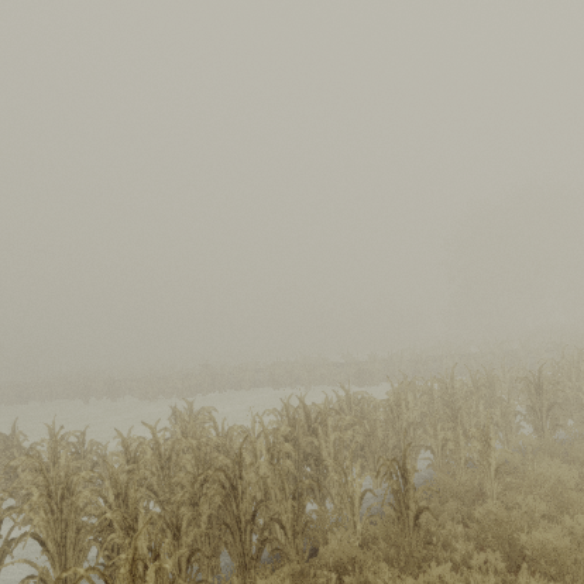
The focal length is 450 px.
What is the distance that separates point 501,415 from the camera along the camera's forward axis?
9767 mm

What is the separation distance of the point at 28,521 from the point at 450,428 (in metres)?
8.10

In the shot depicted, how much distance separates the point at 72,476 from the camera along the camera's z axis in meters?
5.72

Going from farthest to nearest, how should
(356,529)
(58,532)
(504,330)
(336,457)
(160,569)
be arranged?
(504,330) > (336,457) > (356,529) > (58,532) > (160,569)

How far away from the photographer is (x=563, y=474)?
6.53m

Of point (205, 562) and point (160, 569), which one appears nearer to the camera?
point (160, 569)

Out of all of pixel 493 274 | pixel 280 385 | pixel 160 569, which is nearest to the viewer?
pixel 160 569

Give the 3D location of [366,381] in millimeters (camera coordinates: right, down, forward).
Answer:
(3985, 4899, 23509)

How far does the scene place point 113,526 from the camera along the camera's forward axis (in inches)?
238

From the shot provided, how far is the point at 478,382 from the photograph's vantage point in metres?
11.6

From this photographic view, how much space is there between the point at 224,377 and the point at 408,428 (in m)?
22.2

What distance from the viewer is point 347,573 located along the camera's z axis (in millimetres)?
5466

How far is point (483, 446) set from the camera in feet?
22.0

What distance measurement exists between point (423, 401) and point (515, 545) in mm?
5447

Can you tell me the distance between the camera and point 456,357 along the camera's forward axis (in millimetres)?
22602

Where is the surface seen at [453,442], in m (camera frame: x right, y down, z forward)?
(2.87, 2.69, 7.64)

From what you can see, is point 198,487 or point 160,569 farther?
point 198,487

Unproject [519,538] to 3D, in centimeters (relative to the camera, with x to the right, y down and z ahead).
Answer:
(270, 293, 496)
